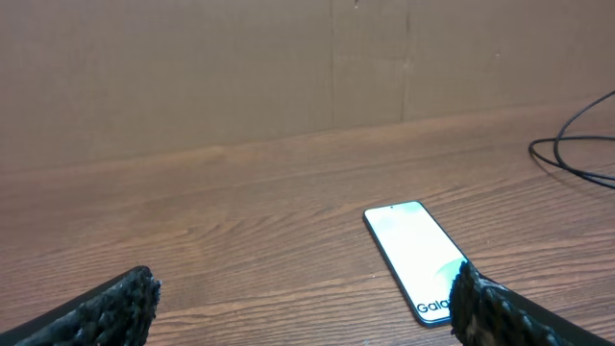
> The phone: left or right of the hand?
right
> Along the gripper's pointing direction, how far is the fingertip plane from the phone? [cm] Roughly is fine. Digits only.
18
